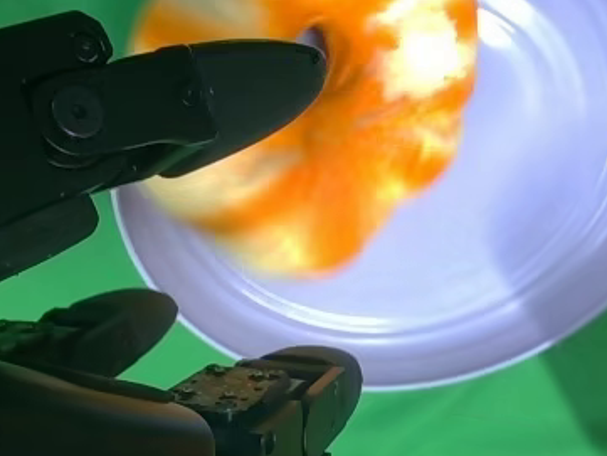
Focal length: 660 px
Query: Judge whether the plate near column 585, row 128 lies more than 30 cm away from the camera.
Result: No.
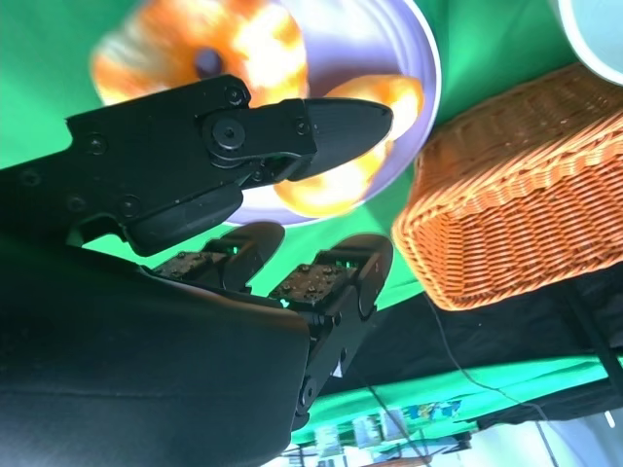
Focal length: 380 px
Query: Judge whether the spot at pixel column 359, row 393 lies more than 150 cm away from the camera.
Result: No.
